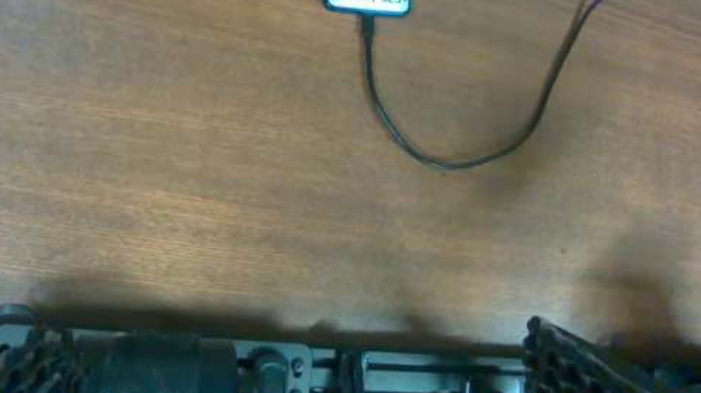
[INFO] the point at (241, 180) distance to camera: 0.349 m
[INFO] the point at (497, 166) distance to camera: 0.427 m
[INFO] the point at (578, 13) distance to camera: 0.475 m
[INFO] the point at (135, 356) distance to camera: 0.180 m
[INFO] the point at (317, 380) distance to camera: 0.338 m
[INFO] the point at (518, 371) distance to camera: 0.400 m
